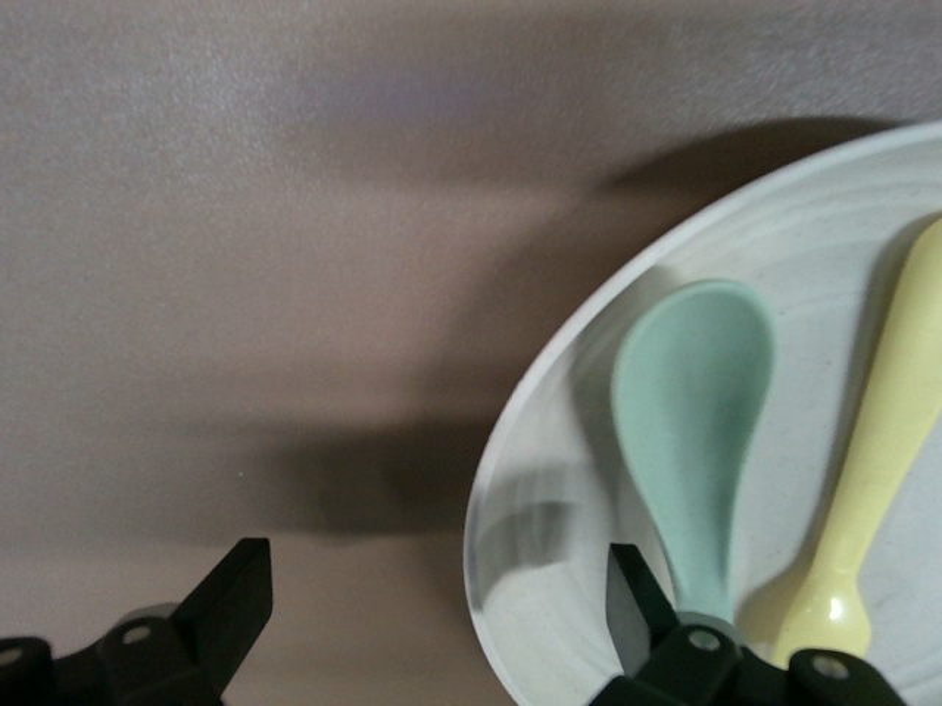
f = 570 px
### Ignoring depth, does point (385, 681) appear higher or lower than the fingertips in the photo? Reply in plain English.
In the photo, point (385, 681) appears lower than the fingertips.

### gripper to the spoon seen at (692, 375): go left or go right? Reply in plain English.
From the hand's current position, the spoon seen at (692, 375) is to the right.

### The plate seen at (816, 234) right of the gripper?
Yes

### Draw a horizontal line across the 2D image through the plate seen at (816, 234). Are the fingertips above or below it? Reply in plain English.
In the 2D image, the fingertips are below the plate seen at (816, 234).

